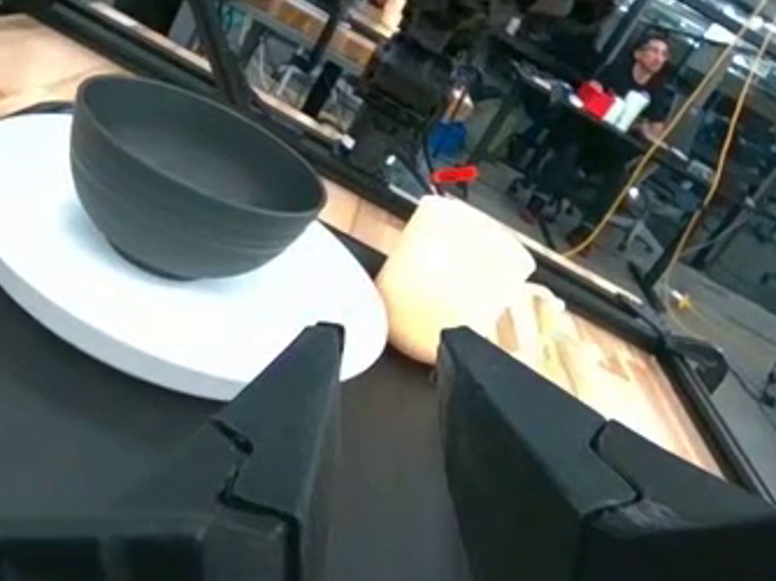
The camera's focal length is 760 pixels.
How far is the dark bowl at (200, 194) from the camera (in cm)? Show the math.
Actual span ~ 12.8 cm
Opposite edges: (73, 140), (299, 237)
Span in the image = sqrt((299 - 73)**2 + (237 - 140)**2) = 246 px
Distance from the camera = focal length * actual span / span in the image = 760 * 12.8 / 246 = 39.5 cm
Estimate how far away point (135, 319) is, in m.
0.38
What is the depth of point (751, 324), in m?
4.74
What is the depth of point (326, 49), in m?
1.61
